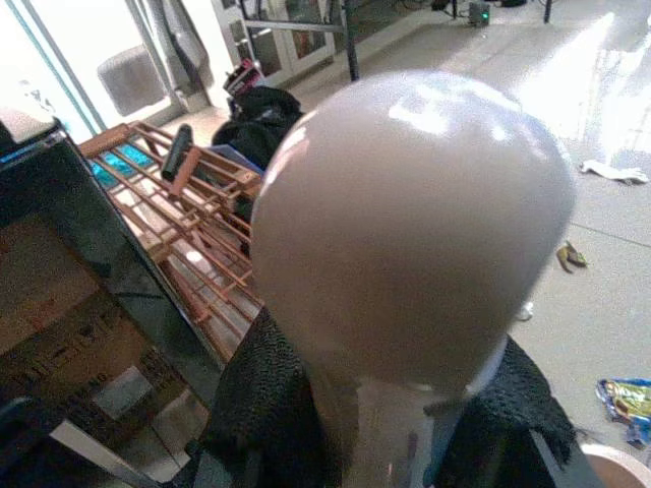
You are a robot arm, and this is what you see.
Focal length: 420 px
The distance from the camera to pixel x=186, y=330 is 68.6 cm.
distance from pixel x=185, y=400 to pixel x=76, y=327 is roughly 31.6 cm
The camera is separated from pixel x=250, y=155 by 102.3 cm.
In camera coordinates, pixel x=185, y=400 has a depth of 91.1 cm.
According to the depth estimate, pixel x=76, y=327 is 69.2 cm from the camera.
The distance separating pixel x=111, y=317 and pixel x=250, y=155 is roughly 49.2 cm.
